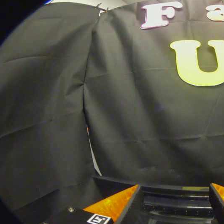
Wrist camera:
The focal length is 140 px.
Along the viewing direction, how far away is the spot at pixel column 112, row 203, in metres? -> 0.102 metres
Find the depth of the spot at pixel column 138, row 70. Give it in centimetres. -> 68.5 centimetres
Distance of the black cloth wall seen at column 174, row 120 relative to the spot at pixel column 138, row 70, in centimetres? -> 34.4 centimetres
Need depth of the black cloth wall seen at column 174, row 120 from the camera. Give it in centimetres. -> 59.8 centimetres
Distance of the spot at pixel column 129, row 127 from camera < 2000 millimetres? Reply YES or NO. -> YES
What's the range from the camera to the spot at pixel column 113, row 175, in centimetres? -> 69.2 centimetres
